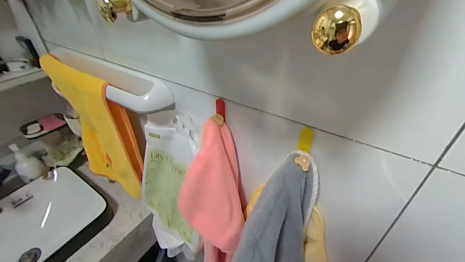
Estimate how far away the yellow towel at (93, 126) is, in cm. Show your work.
Edge pixels: (43, 55), (139, 198)
True size ~ 46.5 cm
Apparent size = sqrt((139 - 43)**2 + (198 - 55)**2) = 172 px
Focal length ~ 220 px
Distance from the camera = focal length * true size / apparent size = 220 * 46.5 / 172 = 59.5 cm
